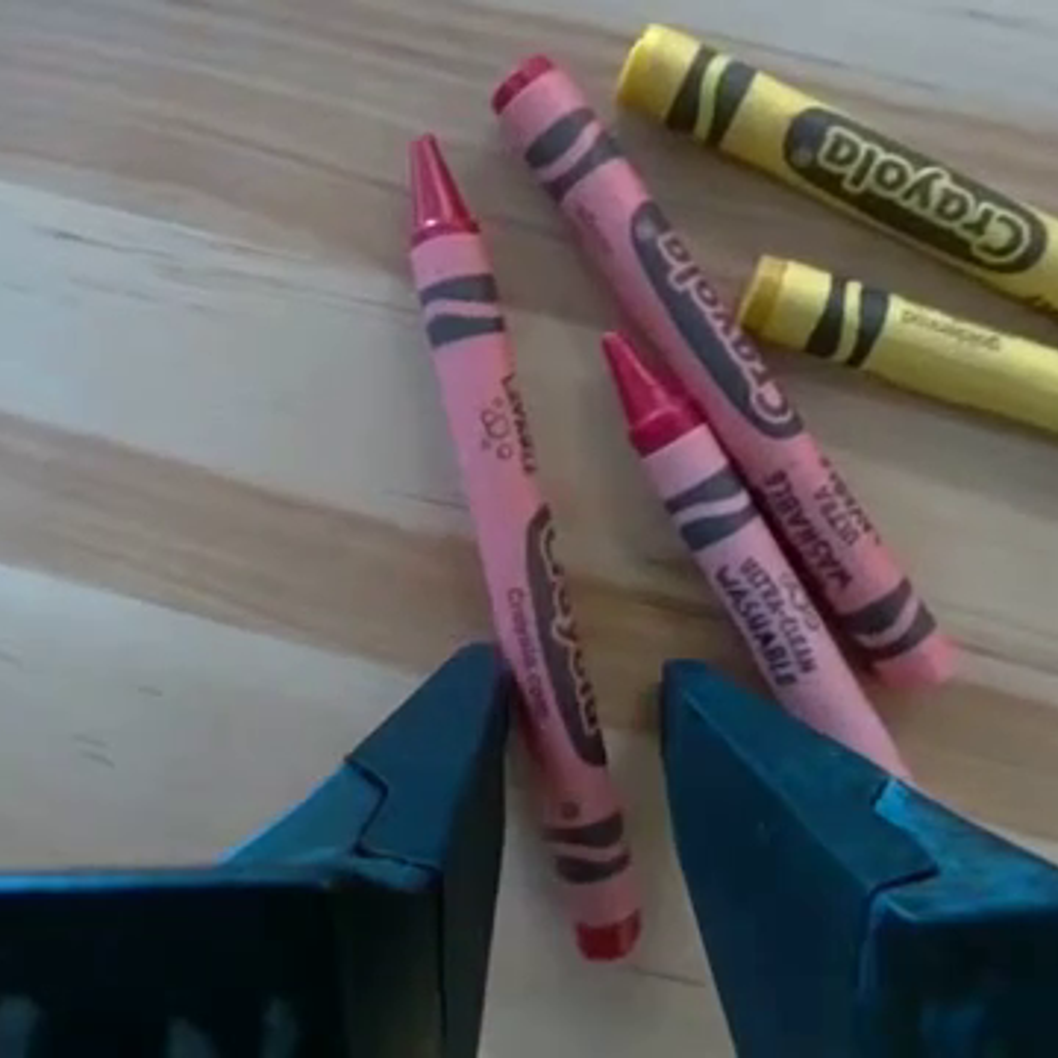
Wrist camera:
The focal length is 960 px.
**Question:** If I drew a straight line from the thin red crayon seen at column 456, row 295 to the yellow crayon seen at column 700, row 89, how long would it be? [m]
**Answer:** 0.030 m

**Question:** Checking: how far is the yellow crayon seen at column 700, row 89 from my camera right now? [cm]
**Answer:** 8.9 cm

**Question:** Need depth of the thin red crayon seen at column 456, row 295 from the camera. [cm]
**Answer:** 9.4 cm

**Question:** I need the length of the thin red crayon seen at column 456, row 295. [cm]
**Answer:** 8.4 cm

